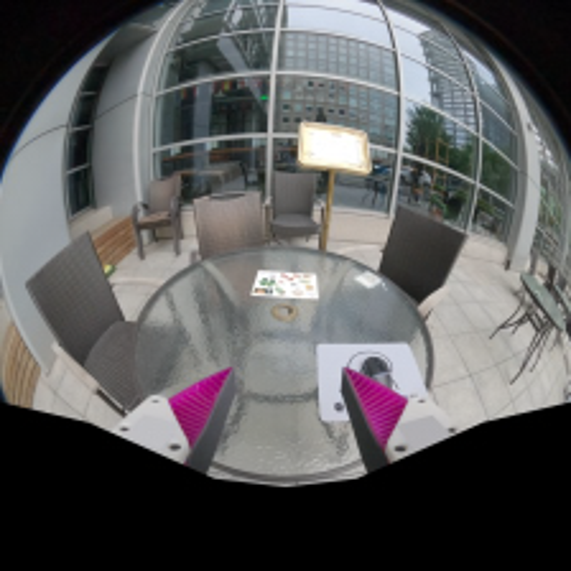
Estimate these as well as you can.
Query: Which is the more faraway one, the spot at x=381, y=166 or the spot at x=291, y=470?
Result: spot at x=381, y=166
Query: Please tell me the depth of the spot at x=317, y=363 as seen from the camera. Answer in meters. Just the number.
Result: 0.50
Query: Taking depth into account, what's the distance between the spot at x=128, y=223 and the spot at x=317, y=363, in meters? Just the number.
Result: 3.32
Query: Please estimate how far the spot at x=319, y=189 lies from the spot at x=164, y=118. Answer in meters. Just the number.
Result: 2.75
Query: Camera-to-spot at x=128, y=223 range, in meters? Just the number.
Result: 2.56
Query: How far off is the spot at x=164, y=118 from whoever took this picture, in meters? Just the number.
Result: 2.25
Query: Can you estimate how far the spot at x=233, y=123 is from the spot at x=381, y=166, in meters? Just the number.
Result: 2.18
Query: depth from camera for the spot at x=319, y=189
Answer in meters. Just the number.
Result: 3.09
